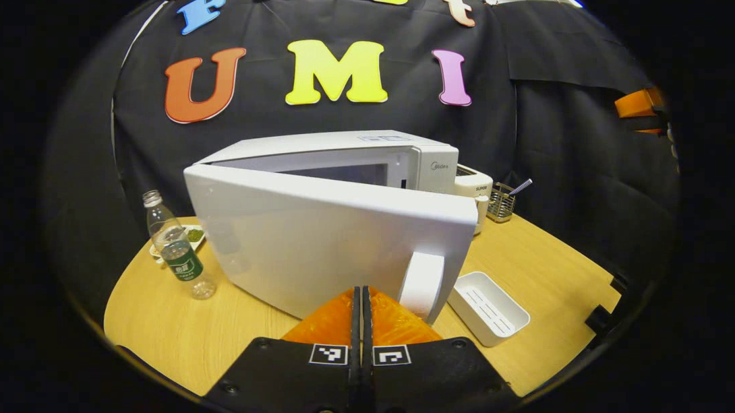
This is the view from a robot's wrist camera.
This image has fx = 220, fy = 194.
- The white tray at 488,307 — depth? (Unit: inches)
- 10.5in
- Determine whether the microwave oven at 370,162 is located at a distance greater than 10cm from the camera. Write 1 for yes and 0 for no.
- 1
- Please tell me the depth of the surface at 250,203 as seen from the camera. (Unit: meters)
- 0.162m
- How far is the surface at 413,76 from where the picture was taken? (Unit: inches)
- 25.5in
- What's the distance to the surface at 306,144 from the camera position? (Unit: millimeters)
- 306mm
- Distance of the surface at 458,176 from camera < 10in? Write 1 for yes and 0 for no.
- 0
